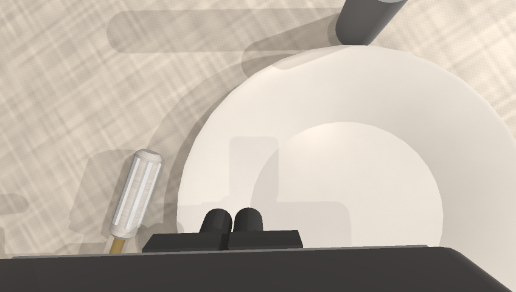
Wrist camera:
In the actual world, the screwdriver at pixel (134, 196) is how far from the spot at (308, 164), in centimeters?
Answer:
about 12.0 cm
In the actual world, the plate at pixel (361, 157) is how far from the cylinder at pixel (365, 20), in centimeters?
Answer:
about 8.6 cm
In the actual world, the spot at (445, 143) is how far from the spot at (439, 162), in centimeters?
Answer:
about 1.3 cm
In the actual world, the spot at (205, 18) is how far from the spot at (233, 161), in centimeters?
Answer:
about 10.4 cm
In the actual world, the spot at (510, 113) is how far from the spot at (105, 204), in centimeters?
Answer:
about 28.7 cm
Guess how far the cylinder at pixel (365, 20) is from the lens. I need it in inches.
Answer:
about 6.4 in
